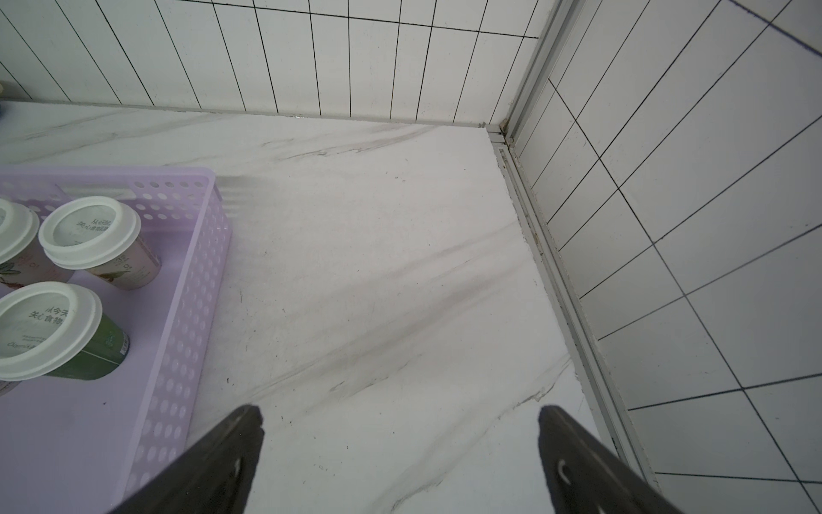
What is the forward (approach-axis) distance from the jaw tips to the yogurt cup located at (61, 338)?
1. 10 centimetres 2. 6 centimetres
1
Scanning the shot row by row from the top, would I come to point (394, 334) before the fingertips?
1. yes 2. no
1
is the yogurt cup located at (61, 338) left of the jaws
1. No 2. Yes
2
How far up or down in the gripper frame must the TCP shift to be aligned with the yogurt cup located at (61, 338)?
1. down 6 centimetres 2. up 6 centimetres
1
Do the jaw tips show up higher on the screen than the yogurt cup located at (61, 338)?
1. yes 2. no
2
